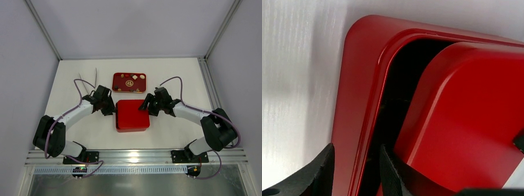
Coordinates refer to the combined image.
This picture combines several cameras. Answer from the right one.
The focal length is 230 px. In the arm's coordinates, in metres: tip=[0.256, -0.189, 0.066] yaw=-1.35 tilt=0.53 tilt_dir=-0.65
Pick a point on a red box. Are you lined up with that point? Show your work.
Red box: pixel (350, 121)
Going straight down, the gripper lands at: (353, 146)
Offset right in the picture ≈ 0.003 m
Offset up in the picture ≈ 0.011 m
Picture right, in the arm's axes = (cos(yaw), sin(yaw)) = (cos(-1.35), sin(-1.35)) = (0.219, -0.976)
Picture up, in the arm's axes = (-sin(yaw), cos(yaw)) = (0.976, 0.219)
Move = offset right × picture right + offset up × picture up = 0.003 × (0.219, -0.976) + 0.011 × (0.976, 0.219) = (0.011, -0.001) m
Goal = tip + move = (0.256, -0.189) + (0.011, -0.001) = (0.267, -0.190) m
Distance to move = √(0.011² + (-0.001)²) = 0.011 m
Lined up (within 0.02 m)? 0.011 < 0.02, so yes
